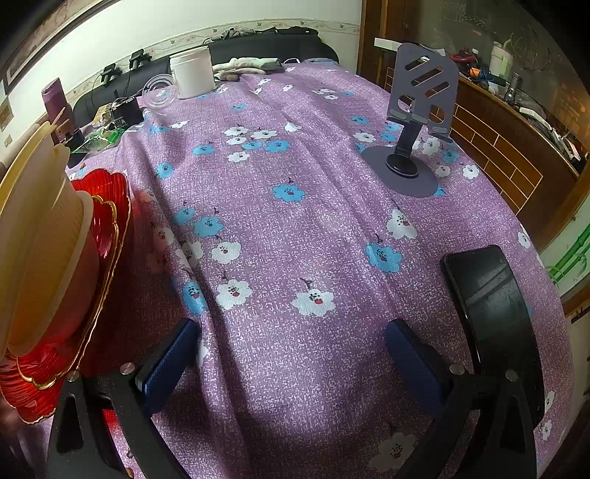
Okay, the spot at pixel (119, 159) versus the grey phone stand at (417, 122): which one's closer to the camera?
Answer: grey phone stand at (417, 122)
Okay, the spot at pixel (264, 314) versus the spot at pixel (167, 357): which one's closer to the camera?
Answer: spot at pixel (167, 357)
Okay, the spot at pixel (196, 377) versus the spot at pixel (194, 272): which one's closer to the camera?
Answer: spot at pixel (196, 377)
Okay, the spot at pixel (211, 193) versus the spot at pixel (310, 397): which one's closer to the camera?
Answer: spot at pixel (310, 397)
